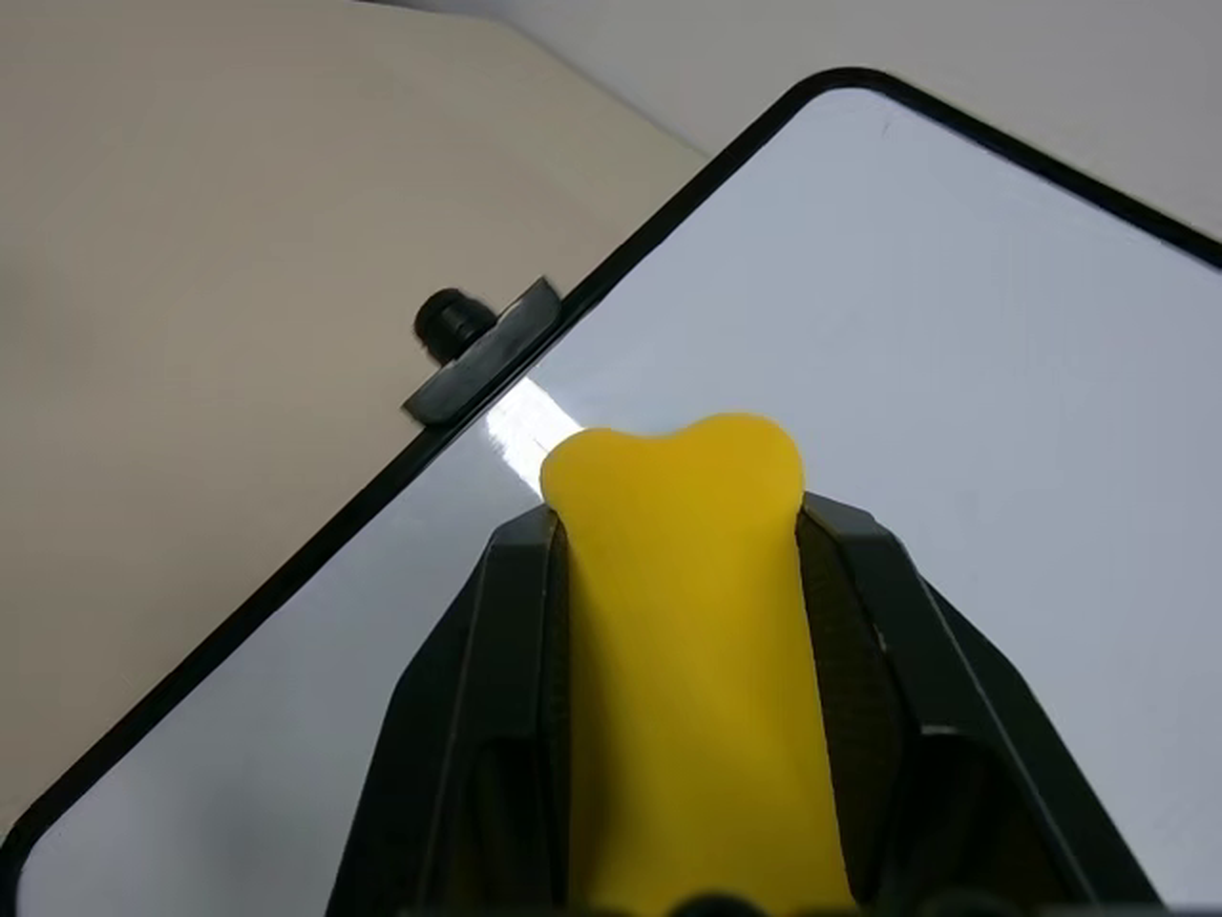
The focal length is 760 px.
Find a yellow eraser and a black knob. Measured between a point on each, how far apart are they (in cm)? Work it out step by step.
Yellow eraser: at (701, 778), depth ≈ 8.2 cm
Black knob: at (451, 319), depth ≈ 12.9 cm
Difference across the image ≈ 6.9 cm
Depth difference = 12.9 - 8.2 = 4.7 cm
Total distance = √(difference across the image² + depth difference²) = √(6.9² + 4.7²) = 8.3 cm
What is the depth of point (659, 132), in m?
0.414
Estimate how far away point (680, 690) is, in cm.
8.5
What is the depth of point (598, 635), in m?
0.090
